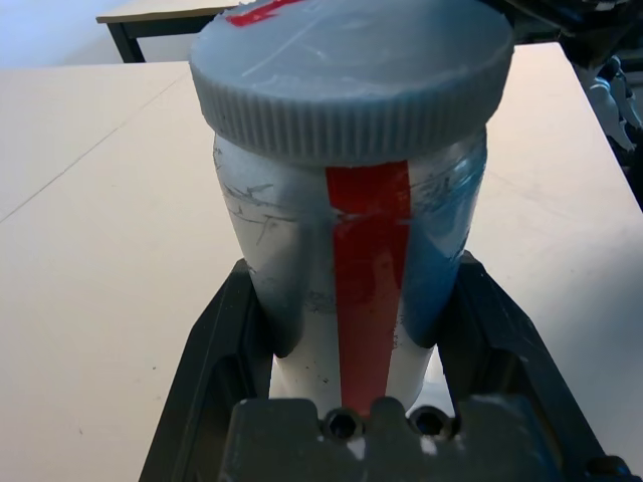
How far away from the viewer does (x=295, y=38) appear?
2.45 inches

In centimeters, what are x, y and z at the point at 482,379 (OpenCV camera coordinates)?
(3.4, 2.9, 8.4)

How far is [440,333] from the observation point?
10.3cm

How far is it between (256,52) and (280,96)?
0.49 inches

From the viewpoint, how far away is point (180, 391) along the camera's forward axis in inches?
2.84

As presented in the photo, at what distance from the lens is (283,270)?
0.251ft

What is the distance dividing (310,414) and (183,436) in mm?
22

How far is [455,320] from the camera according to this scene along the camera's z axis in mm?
95

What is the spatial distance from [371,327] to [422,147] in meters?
0.042

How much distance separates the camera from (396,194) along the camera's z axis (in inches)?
2.45

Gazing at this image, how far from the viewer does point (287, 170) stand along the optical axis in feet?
0.202

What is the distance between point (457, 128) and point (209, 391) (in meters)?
0.062

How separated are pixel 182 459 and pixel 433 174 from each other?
60mm

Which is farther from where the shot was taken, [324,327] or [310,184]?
[324,327]

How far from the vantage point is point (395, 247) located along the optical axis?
0.070m

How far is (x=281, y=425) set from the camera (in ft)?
0.199

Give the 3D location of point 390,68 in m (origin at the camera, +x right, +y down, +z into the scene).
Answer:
(0.009, -0.024, 0.055)

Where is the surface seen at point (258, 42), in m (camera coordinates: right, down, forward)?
(-0.010, -0.032, 0.062)

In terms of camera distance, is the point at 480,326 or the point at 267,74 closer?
the point at 267,74

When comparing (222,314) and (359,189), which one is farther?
(222,314)

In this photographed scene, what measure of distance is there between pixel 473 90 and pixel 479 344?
0.052 m
